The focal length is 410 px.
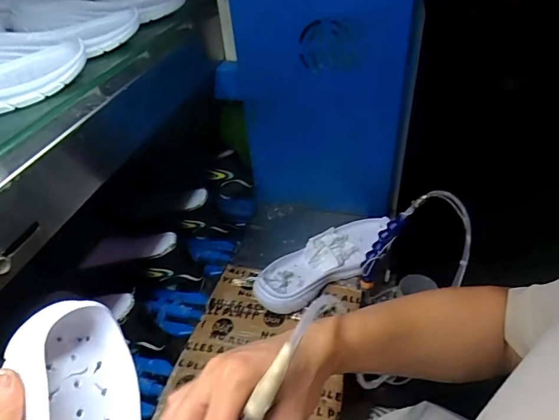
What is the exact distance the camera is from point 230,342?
648 millimetres

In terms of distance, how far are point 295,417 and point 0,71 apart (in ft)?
1.807

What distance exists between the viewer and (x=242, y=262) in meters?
0.803

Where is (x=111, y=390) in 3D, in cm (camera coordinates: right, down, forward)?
(-13.2, 14.2, 32.6)

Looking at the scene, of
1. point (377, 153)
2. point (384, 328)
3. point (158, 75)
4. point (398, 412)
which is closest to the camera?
point (384, 328)

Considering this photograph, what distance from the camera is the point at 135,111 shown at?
0.806m

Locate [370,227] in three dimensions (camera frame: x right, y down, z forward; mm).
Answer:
(173, 34, 788)

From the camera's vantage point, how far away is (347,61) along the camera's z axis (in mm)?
686

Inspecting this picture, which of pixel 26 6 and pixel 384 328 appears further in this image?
pixel 26 6

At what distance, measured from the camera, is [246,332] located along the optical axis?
0.659 metres

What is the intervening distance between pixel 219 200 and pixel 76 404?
0.719 m

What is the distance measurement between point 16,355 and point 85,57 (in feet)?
1.316

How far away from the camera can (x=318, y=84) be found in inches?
30.22

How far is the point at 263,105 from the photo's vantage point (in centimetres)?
82.1

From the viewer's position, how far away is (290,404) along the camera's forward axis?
284 mm

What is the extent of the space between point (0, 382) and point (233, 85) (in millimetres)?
627

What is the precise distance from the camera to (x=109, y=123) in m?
0.820

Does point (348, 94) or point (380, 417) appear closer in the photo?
point (380, 417)

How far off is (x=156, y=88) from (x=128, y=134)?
0.139 metres

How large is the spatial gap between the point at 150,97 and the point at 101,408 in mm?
595

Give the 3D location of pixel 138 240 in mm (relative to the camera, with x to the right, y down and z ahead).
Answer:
(-273, 59, 804)

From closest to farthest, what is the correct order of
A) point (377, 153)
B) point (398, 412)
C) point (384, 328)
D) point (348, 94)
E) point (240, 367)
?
point (240, 367), point (384, 328), point (398, 412), point (348, 94), point (377, 153)

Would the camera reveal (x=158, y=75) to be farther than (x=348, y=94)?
No
